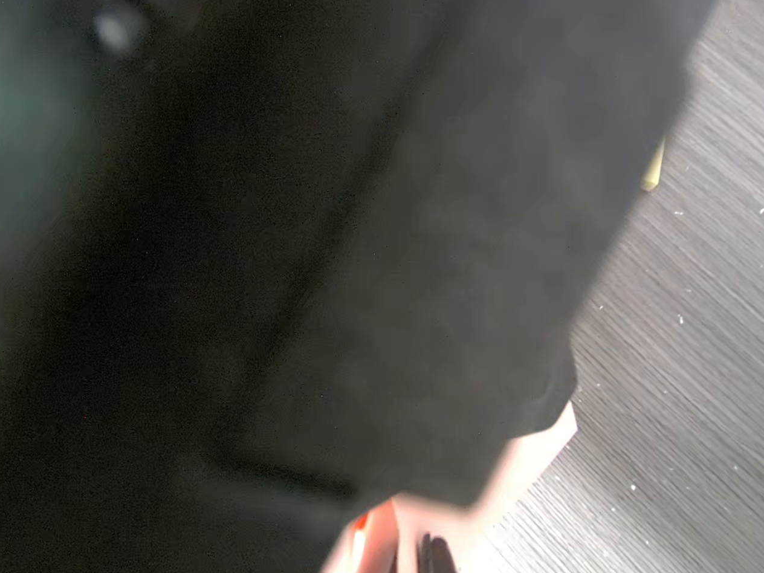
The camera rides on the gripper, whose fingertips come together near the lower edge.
The camera sees the pink page at pixel column 408, row 556 at a depth of 8 centimeters.
